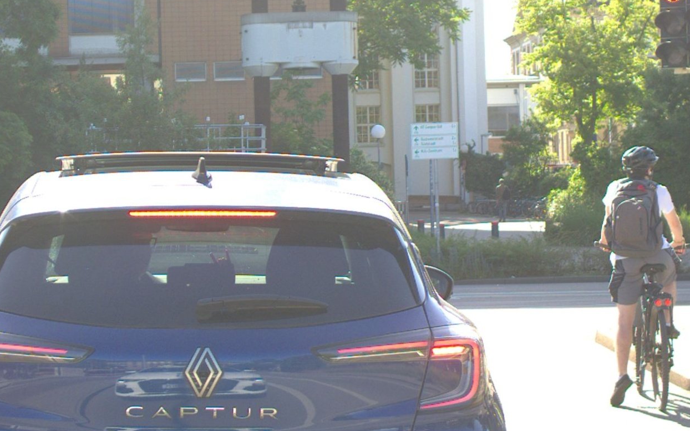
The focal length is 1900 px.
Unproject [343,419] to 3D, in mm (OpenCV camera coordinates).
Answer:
(-4, 521, 4891)

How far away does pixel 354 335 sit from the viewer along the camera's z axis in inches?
198

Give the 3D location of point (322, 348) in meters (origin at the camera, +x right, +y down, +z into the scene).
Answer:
(-0.06, 0.34, 4.97)

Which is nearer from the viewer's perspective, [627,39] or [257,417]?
[257,417]

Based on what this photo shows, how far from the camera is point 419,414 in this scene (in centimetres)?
496

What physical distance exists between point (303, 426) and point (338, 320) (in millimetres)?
314

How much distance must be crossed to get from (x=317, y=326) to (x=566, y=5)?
74608mm

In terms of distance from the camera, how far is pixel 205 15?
79271mm

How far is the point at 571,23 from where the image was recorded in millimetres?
79451

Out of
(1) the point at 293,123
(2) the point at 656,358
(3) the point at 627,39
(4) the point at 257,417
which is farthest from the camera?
(3) the point at 627,39

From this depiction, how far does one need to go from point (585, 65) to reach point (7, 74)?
31.2 metres

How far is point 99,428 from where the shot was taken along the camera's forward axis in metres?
4.84

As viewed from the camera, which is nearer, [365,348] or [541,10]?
[365,348]

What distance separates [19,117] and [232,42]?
2542 cm

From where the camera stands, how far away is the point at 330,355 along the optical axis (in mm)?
4905

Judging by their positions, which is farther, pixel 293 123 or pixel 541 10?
pixel 541 10

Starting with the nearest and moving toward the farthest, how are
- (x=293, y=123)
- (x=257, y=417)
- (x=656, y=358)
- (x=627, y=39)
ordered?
(x=257, y=417) < (x=656, y=358) < (x=293, y=123) < (x=627, y=39)

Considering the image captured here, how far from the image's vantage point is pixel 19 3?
54429 mm

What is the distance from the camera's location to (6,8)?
54.4 m

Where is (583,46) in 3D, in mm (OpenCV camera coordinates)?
(9612, -6774, 77169)

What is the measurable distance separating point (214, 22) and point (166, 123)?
38840 millimetres

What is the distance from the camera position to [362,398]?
4.93 meters

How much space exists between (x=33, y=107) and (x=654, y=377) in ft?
162
